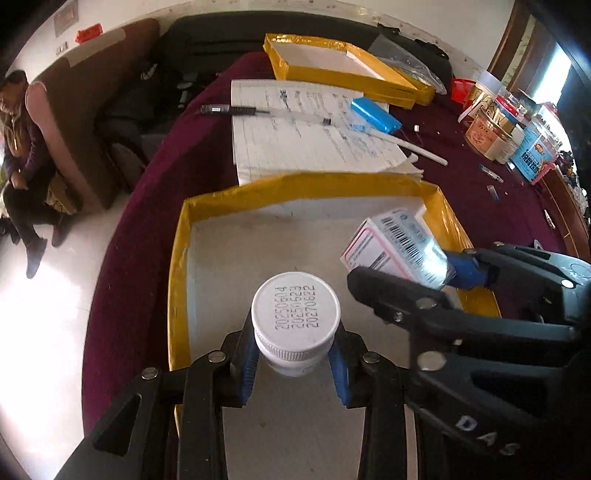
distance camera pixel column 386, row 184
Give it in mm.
138 mm
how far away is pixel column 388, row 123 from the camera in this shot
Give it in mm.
221 mm
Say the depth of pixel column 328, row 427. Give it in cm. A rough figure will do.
10 cm
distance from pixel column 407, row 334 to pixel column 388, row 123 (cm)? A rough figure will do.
23 cm
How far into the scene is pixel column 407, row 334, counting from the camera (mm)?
132 mm
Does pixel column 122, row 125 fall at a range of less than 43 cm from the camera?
no
